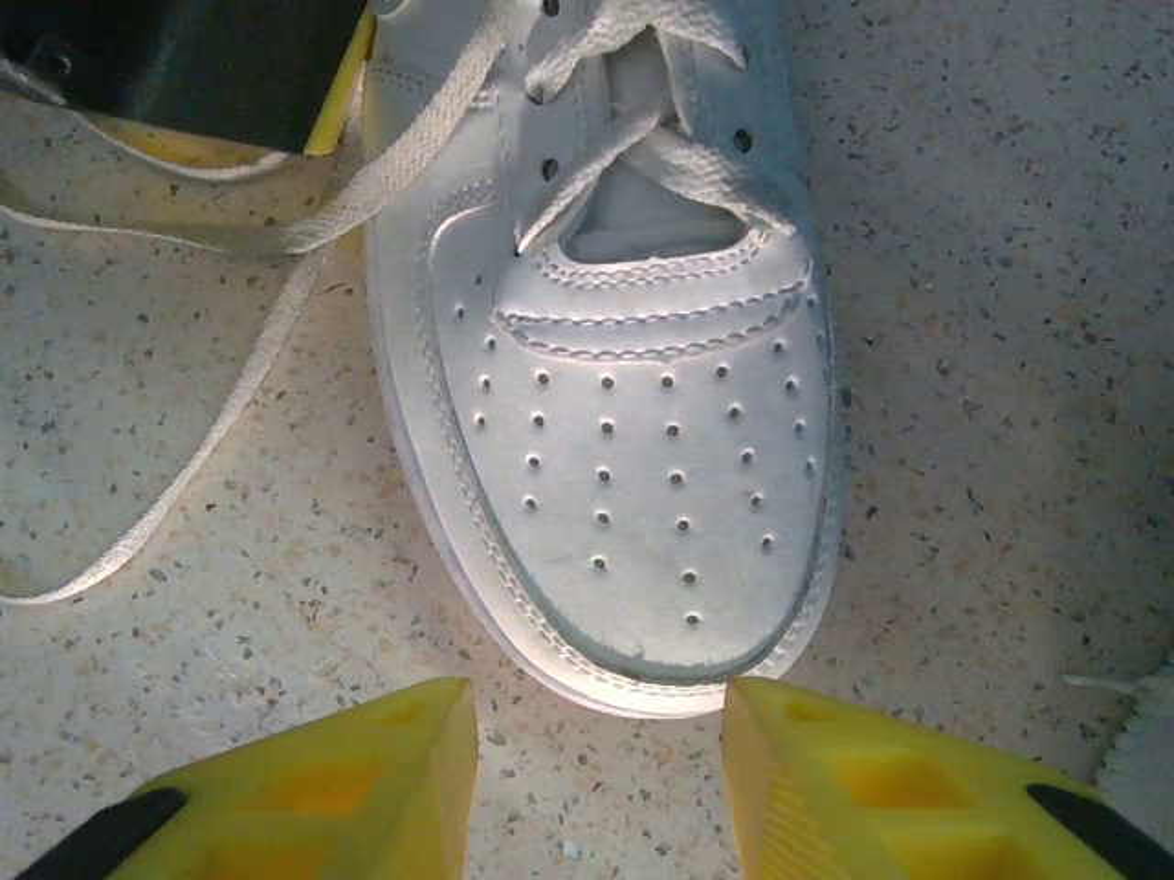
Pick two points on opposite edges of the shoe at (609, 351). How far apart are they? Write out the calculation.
True size ≈ 8.6 cm
Edge pixels: (380, 376), (828, 328)
Apparent size = √((828 − 380)² + (376 − 328)²) = 451 px
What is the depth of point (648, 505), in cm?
12.1
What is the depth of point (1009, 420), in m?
0.182
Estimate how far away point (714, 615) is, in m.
0.122
